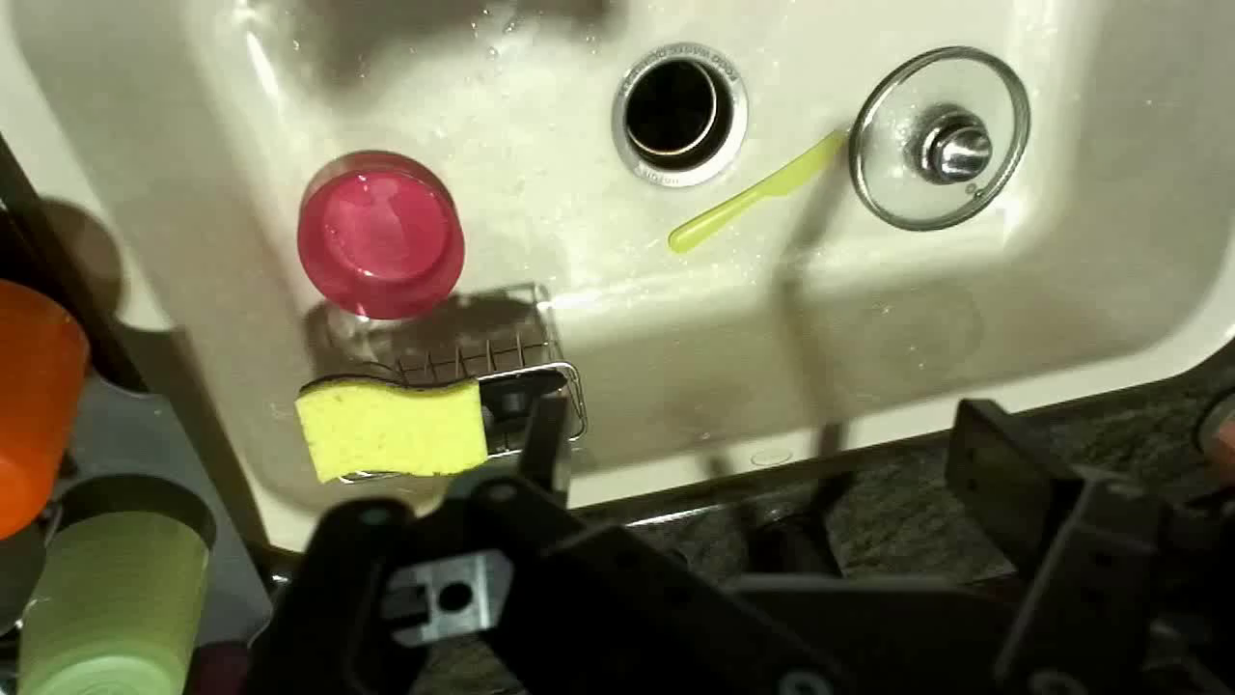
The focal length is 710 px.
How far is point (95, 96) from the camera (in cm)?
37.1
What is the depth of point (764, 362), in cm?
60.5
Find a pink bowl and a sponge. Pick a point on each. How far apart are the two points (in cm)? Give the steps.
Pink bowl: at (379, 235), depth ≈ 56.7 cm
Sponge: at (383, 426), depth ≈ 47.1 cm
Offset in the image plane ≈ 14.7 cm
Depth offset = 56.7 − 47.1 = 9.6 cm
Distance = √(offset in the image plane² + depth offset²) = √(14.7² + 9.6²) = 17.6 cm
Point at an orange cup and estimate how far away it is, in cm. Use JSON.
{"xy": [44, 348], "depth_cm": 27.5}
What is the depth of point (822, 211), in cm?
64.5
